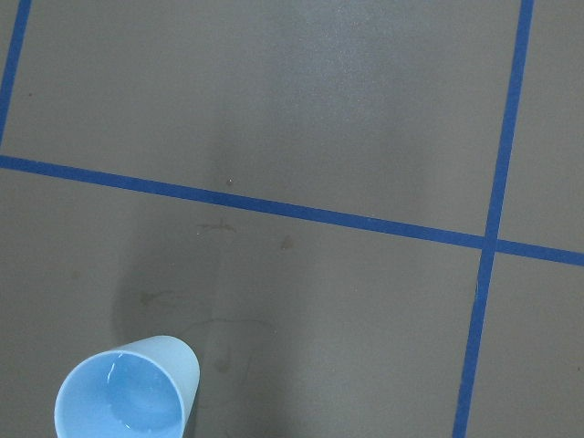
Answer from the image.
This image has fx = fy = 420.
Estimate the real-world distance between pixel column 187, row 198 and pixel column 213, row 21. Use centimetres. No need to be exact. Return JSON. Answer: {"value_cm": 14}
How far does pixel column 506, row 310 sit from pixel column 5, row 203? Use centimetres. No need to be exact. Return JSON. Answer: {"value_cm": 40}
what depth is pixel column 549, row 16 at
Use centimetres. No need to be exact. Return JSON. Answer: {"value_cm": 33}
